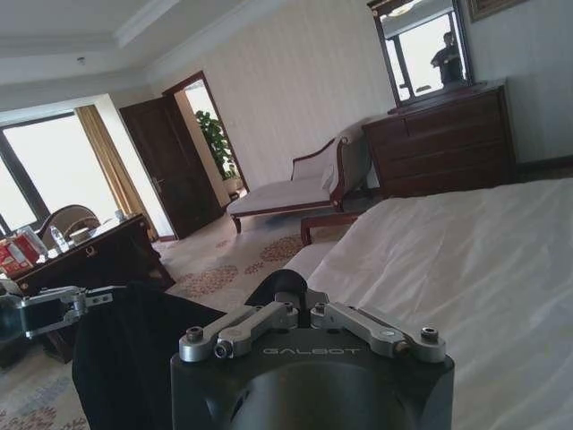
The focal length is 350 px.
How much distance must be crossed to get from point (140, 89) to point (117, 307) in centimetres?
520.8

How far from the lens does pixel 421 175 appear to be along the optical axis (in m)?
3.14

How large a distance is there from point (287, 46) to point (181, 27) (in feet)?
3.87

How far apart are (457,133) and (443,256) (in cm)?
204.4

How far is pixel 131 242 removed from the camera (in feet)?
11.17

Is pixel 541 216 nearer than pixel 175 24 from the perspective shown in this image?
Yes

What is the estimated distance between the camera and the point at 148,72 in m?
5.01

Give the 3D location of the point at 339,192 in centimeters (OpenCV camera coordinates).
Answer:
(55.1, -24.9, 337.8)

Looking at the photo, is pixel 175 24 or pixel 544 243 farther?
pixel 175 24

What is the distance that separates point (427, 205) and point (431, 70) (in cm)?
209.2

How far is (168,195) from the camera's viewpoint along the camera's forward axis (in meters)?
4.97

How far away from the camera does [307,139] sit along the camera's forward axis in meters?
4.13

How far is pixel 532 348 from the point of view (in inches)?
29.67

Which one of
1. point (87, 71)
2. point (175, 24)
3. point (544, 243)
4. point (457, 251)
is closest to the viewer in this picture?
point (544, 243)

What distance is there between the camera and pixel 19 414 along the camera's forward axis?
7.746 ft

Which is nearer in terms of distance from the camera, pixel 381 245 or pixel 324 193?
pixel 381 245

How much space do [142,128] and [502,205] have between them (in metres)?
4.52

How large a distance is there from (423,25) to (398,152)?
110.4cm

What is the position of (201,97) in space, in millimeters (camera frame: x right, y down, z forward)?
(-1203, -1807, 5229)

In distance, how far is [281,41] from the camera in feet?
12.40

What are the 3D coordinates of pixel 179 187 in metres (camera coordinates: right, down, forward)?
(-1.488, -0.439, 5.073)

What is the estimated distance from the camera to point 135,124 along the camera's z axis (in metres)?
4.70

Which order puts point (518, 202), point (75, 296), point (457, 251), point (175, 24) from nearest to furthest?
point (75, 296), point (457, 251), point (518, 202), point (175, 24)
